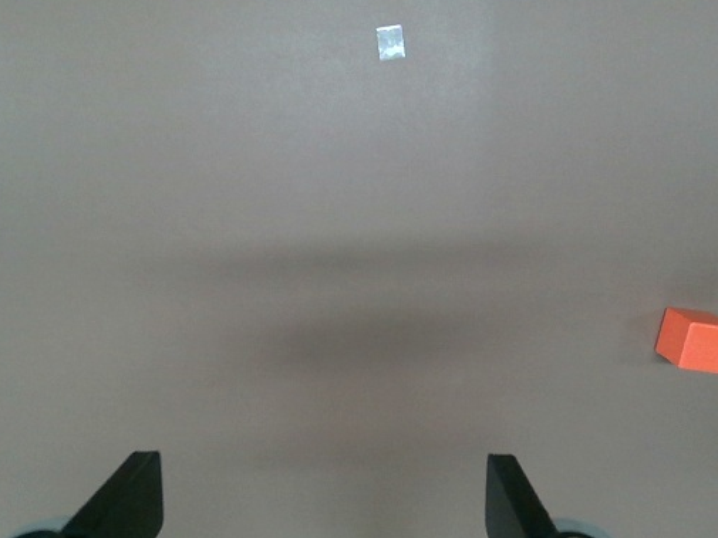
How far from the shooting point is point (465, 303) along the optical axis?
1.881 ft

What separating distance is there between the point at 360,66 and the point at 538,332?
0.33m

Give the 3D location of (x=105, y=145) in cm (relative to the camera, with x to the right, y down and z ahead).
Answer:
(-25.0, -12.2, 54.0)

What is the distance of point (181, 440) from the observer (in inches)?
24.21

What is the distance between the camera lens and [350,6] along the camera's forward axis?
50.8 centimetres

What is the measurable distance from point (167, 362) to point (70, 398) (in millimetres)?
119

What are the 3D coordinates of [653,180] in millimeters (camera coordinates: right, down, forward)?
(292, -88, 541)

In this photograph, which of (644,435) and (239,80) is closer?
(239,80)

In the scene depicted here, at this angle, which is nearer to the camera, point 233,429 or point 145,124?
point 145,124

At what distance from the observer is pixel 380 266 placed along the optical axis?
1.855ft

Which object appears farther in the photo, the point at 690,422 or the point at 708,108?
the point at 690,422

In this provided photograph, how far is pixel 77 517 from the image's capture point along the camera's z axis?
0.12m

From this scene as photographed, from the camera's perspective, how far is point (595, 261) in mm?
561

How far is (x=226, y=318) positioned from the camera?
581 mm

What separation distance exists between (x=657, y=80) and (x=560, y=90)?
0.304 ft

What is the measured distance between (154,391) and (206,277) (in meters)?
0.14

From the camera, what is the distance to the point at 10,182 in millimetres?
550

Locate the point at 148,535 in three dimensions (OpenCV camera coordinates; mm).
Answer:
(-55, 70, 145)

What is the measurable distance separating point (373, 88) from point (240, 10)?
0.14 metres

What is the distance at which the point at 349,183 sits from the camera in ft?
1.79

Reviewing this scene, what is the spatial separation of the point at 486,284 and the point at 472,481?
0.754 ft
